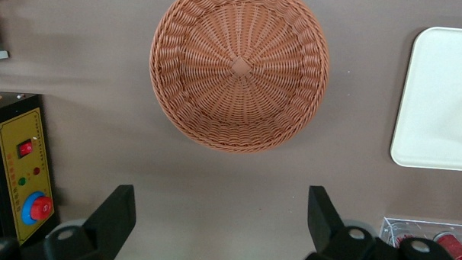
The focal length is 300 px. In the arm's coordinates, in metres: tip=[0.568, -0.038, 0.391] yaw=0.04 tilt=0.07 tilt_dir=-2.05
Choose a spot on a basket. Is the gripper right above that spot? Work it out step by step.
Basket: pixel (240, 65)
Going straight down, the gripper lands at: (245, 77)
Error right in the picture ≈ -0.007 m
Error up in the picture ≈ 0.022 m
Picture right, in the arm's axes = (cos(yaw), sin(yaw)) = (cos(0.04), sin(0.04)) = (0.999, 0.040)
Picture up, in the arm's axes = (-sin(yaw), cos(yaw)) = (-0.040, 0.999)
Move = error right × picture right + error up × picture up = -0.007 × (0.999, 0.040) + 0.022 × (-0.040, 0.999) = (-0.008, 0.022) m
Target = tip + move = (0.568, -0.038) + (-0.008, 0.022) = (0.560, -0.016) m
Distance to move = √((-0.008)² + 0.022²) = 0.023 m
Lined up (within 0.02 m)? 0.023 ≥ 0.02, so no
